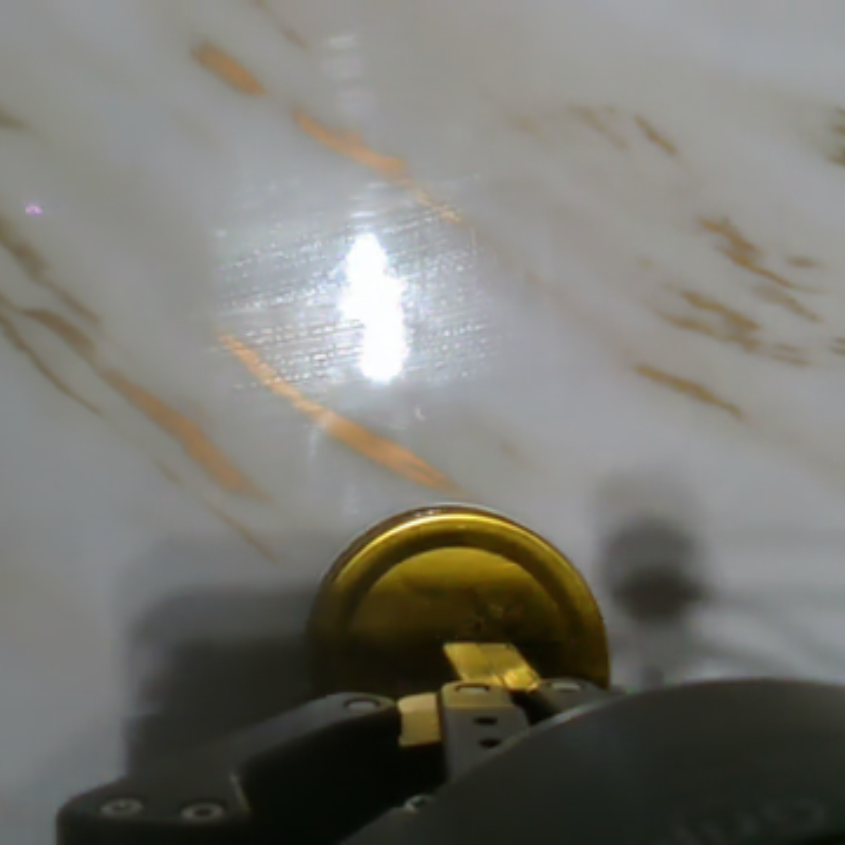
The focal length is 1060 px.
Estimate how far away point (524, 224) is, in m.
0.264
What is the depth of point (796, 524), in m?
0.264
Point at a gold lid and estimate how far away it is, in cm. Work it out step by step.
Location: (447, 576)
Endpoints: (314, 606), (590, 593)
Span in pixels = sqrt((590 - 314)^2 + (606 - 593)^2) = 276 px
True span: about 6.5 cm
Depth = focal length * true span / span in pixels = 1060 * 6.5 / 276 = 25.0 cm
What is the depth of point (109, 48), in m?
0.264
